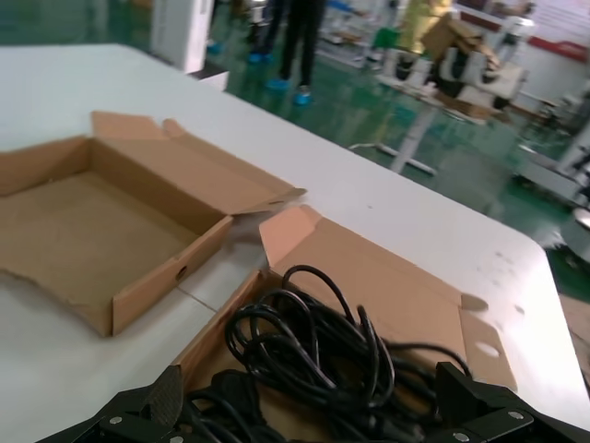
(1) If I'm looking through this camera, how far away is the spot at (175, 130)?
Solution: 64.4 centimetres.
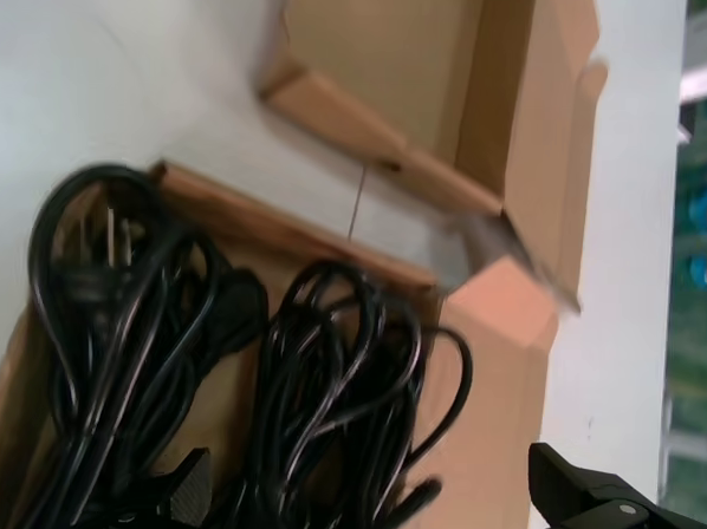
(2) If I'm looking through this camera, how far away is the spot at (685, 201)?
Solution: 242.4 centimetres.
